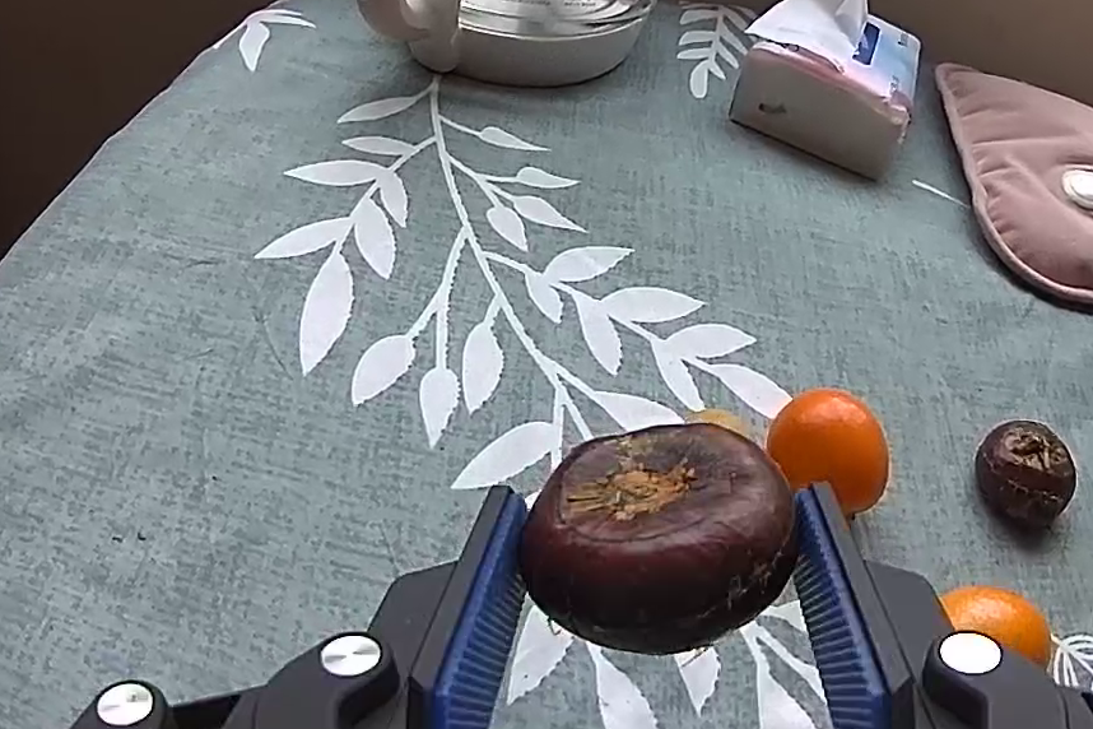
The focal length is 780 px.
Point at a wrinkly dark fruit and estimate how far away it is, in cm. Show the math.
Position in the image: (656, 542)
Edge pixels: (520, 543), (793, 534)
Size in the image = sqrt((793 - 520)^2 + (543 - 534)^2) = 273 px
True size ≈ 3.8 cm
Depth = focal length * true size / size in the image = 780 * 3.8 / 273 = 10.9 cm
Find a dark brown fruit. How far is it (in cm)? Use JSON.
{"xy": [1024, 467], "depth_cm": 24.7}
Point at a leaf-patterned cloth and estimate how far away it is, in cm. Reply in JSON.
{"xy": [345, 288], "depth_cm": 25.7}
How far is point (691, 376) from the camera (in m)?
0.272
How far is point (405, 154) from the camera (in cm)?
32.1
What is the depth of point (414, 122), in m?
0.341
